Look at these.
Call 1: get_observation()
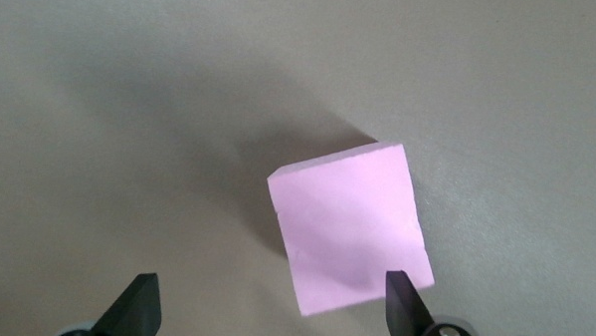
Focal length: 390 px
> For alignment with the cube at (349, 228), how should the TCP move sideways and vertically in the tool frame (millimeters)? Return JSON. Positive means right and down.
{"right_mm": 32, "down_mm": -22}
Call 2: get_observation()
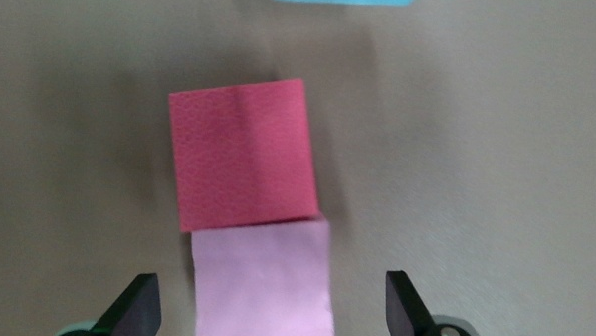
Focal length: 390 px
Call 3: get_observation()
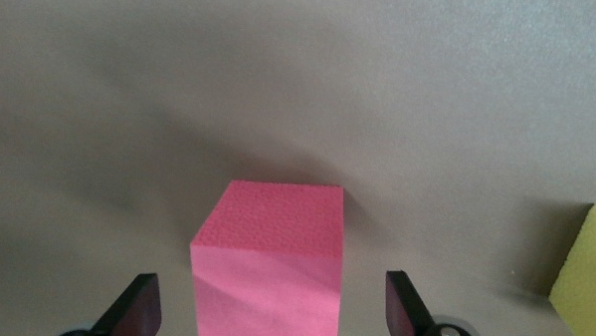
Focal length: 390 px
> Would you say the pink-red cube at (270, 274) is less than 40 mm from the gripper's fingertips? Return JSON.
{"value": true}
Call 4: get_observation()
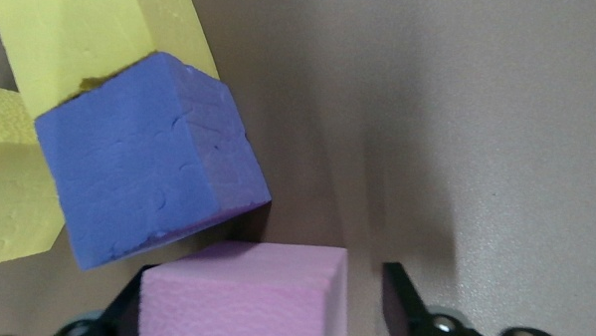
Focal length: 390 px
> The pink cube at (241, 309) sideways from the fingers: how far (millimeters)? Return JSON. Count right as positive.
{"right_mm": -7}
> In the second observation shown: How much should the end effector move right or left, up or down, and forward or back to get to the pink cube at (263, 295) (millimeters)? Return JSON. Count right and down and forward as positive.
{"right_mm": -4, "down_mm": 6, "forward_mm": -4}
